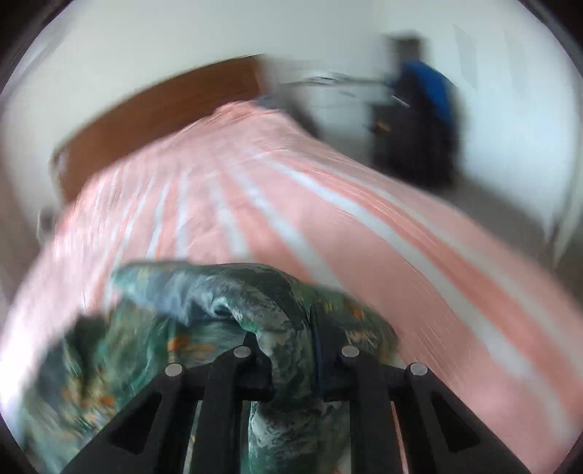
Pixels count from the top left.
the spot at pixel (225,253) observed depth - 33.4 centimeters
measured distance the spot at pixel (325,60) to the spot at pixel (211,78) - 88.8 centimeters
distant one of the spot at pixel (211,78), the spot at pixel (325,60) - the spot at pixel (325,60)
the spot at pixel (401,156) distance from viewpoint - 118.7 centimeters
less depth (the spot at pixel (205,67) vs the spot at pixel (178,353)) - the spot at pixel (178,353)
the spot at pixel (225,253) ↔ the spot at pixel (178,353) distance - 18.1 centimeters
